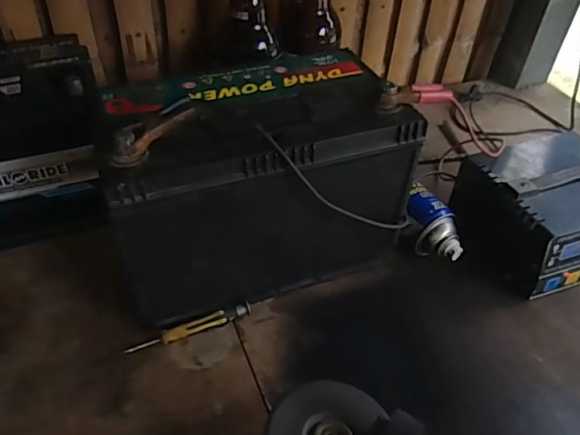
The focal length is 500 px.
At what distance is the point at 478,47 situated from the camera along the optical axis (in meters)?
0.955

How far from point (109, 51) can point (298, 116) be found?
36.6cm

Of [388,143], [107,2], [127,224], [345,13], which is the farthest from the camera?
[345,13]

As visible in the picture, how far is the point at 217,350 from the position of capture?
0.517m

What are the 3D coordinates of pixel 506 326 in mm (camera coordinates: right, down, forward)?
(232, 117, 547)

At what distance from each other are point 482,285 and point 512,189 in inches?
4.62

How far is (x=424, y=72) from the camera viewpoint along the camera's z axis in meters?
0.925

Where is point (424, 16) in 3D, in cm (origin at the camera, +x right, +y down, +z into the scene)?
(22.8, -34.3, 86.1)

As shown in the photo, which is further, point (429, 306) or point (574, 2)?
point (574, 2)

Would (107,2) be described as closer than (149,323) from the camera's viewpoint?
No

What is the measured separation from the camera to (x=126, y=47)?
0.684 meters

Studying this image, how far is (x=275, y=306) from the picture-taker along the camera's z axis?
0.559 metres

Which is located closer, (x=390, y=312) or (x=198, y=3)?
(x=390, y=312)

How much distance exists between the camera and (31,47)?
598 millimetres

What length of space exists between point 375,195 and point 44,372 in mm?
381

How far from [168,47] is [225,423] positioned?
52.1cm

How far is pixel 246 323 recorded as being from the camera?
1.772 feet

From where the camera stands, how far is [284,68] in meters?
0.540

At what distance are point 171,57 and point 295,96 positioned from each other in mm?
304

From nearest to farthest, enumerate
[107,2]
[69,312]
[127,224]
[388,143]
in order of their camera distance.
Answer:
1. [127,224]
2. [388,143]
3. [69,312]
4. [107,2]

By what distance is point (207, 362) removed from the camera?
1.658ft

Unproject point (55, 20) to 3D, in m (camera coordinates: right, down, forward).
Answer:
(-0.304, -0.255, 0.632)

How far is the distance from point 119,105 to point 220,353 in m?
0.270
